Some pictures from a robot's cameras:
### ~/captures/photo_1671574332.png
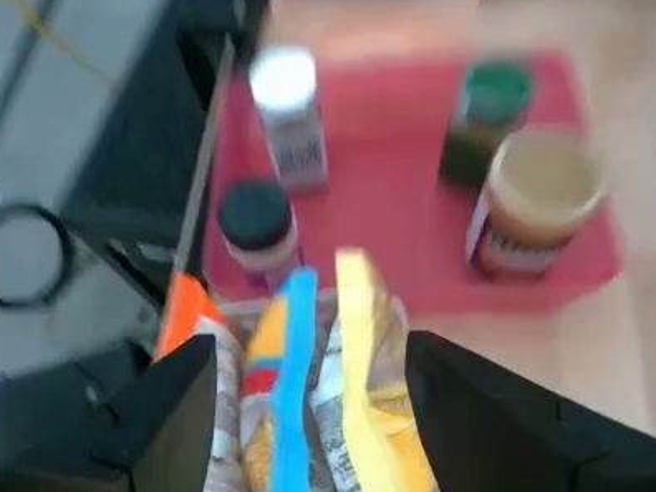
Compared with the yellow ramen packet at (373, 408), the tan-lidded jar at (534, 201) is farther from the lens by 7.2cm.
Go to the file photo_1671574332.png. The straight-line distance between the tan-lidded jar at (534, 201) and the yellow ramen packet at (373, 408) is 14.6cm.
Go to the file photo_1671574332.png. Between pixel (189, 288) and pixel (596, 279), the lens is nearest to pixel (189, 288).
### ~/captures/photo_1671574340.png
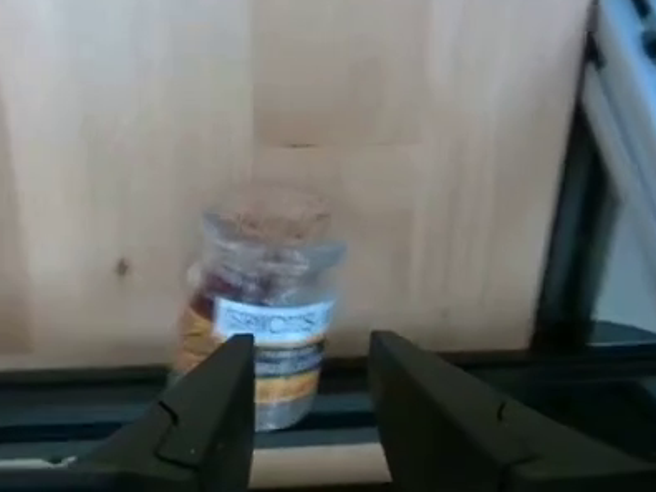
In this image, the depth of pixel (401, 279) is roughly 18.0cm.
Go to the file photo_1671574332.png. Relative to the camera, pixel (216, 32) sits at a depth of 49.7cm.
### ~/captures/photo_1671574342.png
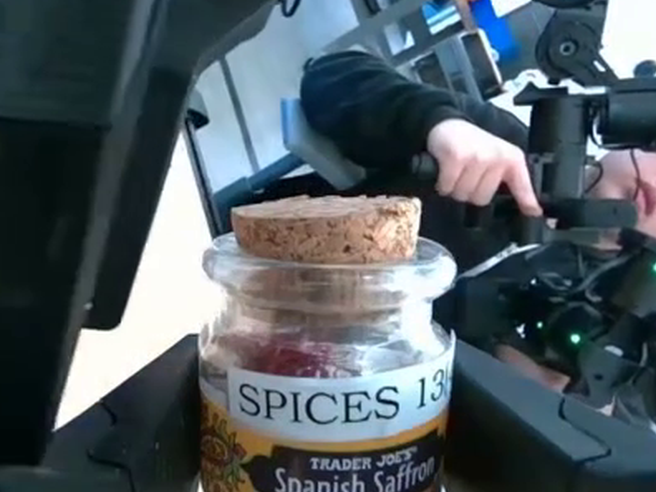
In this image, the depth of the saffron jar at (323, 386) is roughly 7.1cm.
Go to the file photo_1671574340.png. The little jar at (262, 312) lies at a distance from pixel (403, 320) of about 6.9cm.
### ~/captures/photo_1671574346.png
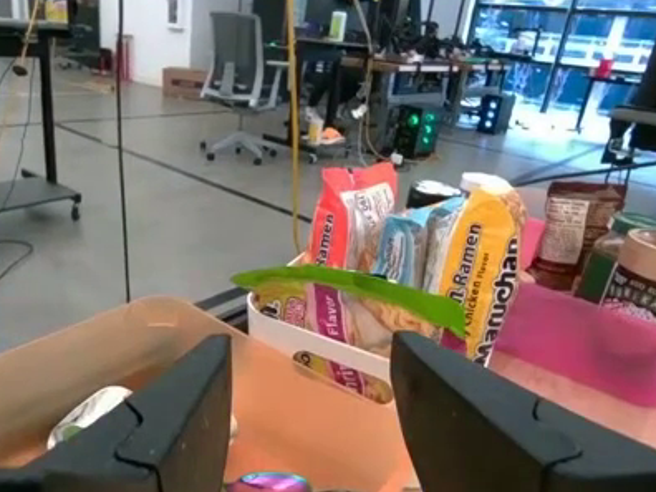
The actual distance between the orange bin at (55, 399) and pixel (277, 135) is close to 446.0cm.
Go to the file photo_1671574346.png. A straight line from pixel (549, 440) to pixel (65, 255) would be 253.6cm long.
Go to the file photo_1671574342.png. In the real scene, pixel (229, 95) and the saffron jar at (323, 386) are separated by 244.1cm, point to point.
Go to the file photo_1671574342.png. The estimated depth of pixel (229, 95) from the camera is 237.0cm.
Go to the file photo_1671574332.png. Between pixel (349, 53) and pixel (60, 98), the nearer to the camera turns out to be pixel (349, 53).
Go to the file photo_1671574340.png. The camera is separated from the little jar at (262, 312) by 13.1cm.
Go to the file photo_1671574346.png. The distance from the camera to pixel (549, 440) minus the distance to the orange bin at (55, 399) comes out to -22.1cm.
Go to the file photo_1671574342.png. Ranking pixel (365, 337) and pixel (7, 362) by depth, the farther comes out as pixel (365, 337).
